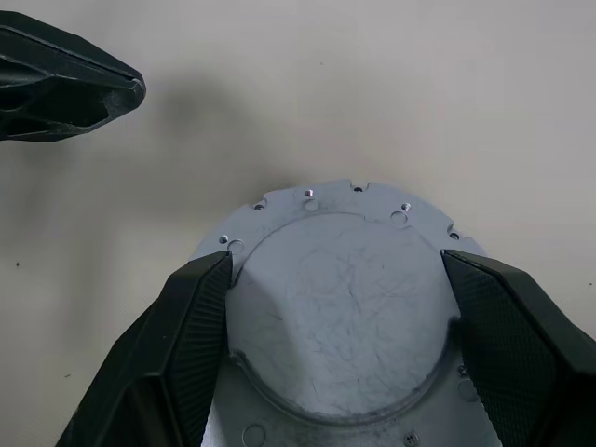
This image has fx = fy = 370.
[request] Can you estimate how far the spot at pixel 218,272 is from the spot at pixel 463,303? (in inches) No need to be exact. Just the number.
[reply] 2
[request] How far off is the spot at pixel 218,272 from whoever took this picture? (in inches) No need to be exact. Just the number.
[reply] 3
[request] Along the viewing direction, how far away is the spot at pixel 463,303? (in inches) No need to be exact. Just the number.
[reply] 3
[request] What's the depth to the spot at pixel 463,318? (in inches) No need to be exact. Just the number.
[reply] 3
